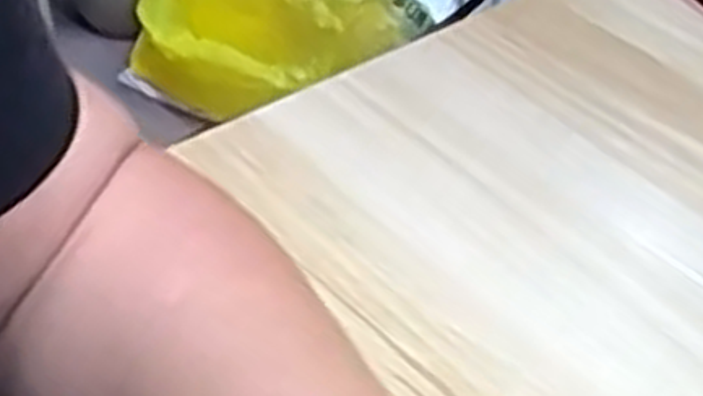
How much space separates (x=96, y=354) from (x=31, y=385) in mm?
24

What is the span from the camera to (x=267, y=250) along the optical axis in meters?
0.298

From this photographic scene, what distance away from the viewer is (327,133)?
18.47 inches

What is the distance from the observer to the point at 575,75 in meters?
0.493

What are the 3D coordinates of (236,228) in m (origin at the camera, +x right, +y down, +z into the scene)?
(-0.028, 0.007, 0.304)

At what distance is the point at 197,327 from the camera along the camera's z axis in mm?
256

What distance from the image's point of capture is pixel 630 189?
436mm

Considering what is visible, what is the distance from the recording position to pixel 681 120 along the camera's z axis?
464 mm

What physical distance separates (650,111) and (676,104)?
13 mm

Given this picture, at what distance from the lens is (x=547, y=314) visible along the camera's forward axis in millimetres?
387

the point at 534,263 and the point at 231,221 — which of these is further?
the point at 534,263

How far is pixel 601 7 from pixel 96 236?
1.027ft

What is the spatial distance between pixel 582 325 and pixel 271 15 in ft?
1.257

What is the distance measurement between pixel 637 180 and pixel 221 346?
23.3 centimetres

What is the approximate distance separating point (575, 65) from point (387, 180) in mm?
106

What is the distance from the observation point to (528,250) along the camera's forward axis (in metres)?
0.409

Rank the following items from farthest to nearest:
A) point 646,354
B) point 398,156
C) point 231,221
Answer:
point 398,156 > point 646,354 > point 231,221

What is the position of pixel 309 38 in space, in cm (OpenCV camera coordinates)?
(-2.3, -9.1, 70.1)

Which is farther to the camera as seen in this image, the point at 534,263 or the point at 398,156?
the point at 398,156

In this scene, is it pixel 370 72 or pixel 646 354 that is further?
pixel 370 72

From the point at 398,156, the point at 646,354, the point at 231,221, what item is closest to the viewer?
the point at 231,221

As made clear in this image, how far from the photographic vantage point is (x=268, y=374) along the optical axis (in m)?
0.242

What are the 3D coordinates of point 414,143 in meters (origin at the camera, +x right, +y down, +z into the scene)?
(0.024, -0.021, 0.463)
